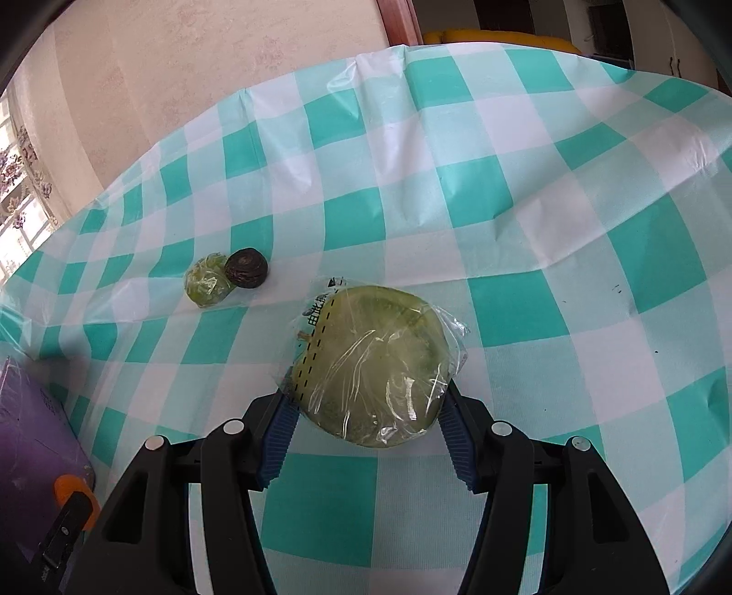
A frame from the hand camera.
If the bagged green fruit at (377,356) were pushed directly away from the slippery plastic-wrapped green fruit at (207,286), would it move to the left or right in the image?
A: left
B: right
B: right
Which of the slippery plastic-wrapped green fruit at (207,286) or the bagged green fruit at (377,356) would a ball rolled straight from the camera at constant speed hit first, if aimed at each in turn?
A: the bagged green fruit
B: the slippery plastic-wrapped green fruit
A: the bagged green fruit
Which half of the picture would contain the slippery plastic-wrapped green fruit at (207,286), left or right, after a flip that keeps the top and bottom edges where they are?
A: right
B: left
A: right
